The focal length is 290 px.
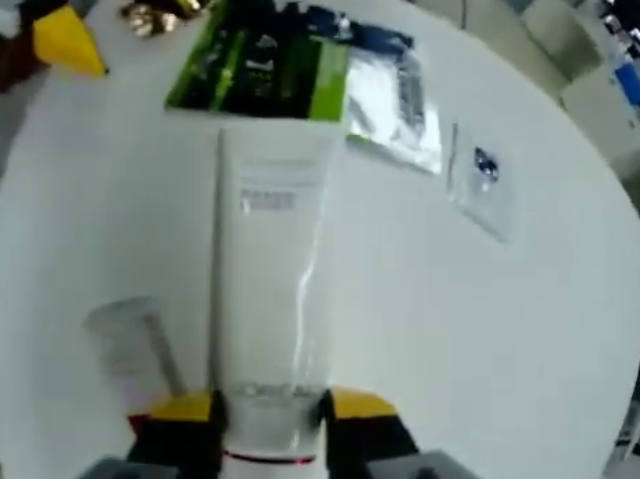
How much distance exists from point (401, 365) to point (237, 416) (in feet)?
0.288

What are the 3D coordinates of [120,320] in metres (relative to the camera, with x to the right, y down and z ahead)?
(-0.093, 0.037, 0.107)

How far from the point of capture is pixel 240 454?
0.087 m

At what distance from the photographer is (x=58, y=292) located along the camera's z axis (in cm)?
10.0

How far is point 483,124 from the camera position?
184 mm

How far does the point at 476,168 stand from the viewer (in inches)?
6.76

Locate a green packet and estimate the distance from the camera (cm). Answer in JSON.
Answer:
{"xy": [273, 75], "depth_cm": 14.3}

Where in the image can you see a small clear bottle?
[141,350]

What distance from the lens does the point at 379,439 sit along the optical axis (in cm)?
6.6

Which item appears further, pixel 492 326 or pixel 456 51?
pixel 456 51

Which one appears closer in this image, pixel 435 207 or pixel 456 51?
pixel 435 207

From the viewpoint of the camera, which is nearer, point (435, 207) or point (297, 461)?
point (297, 461)

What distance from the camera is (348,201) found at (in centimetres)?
14.3

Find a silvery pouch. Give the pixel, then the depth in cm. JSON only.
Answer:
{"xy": [398, 109], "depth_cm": 15.9}

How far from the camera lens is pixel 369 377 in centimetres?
13.3

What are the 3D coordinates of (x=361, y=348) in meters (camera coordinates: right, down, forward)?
(0.022, 0.053, 0.134)

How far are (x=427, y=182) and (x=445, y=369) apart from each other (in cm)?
10.8

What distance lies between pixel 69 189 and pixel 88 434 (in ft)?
0.452

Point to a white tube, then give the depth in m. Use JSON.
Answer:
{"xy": [267, 281], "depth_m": 0.109}

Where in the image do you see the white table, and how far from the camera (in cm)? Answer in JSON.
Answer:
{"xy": [493, 350], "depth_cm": 15.5}

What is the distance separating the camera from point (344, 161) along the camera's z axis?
14.7 centimetres

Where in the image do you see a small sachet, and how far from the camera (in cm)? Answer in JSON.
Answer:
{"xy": [482, 178], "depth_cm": 17.2}

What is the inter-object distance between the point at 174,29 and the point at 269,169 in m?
0.135
